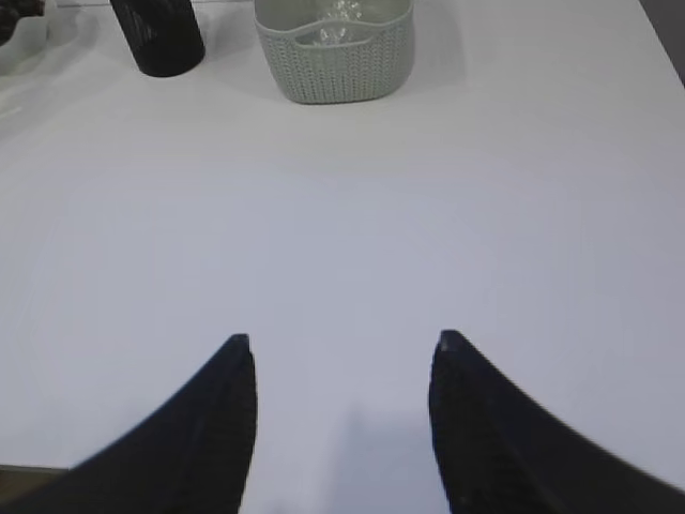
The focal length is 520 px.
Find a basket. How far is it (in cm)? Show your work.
Pixel: (334, 55)
Endpoints: (263, 52), (413, 52)
Apparent size = 413 - 263 = 150 px
Real size: about 14.7 cm
Depth = focal length * real size / apparent size = 520 * 14.7 / 150 = 51.0 cm
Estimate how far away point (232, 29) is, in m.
0.640
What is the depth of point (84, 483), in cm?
6.6
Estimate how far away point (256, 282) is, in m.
0.417
